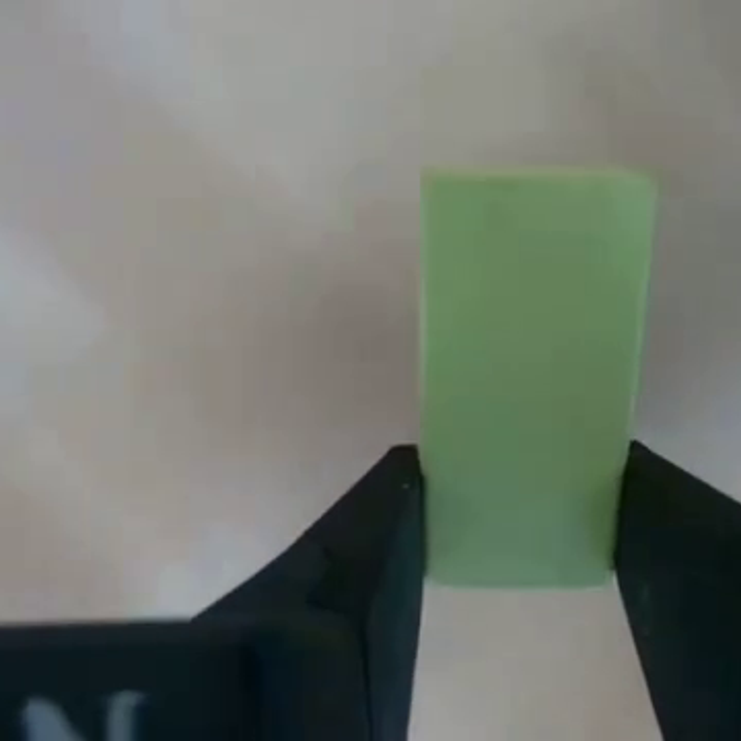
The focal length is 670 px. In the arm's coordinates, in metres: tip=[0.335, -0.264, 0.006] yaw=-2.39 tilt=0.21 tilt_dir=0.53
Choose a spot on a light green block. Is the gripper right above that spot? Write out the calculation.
Light green block: pixel (538, 353)
Going straight down, the gripper lands at: (514, 482)
Offset right in the image ≈ 0.003 m
Offset up in the image ≈ 0.026 m
Image right, in the arm's axes = (cos(yaw), sin(yaw)) = (cos(-2.39), sin(-2.39)) = (-0.731, -0.683)
Image up, in the arm's axes = (-sin(yaw), cos(yaw)) = (0.683, -0.731)
Move = offset right × image right + offset up × image up = 0.003 × (-0.731, -0.683) + 0.026 × (0.683, -0.731) = (0.016, -0.021) m
Target = tip + move = (0.335, -0.264) + (0.016, -0.021) = (0.351, -0.285) m
Distance to move = √(0.016² + (-0.021)²) = 0.026 m
Lined up (within 0.02 m)? 0.026 ≥ 0.02, so no
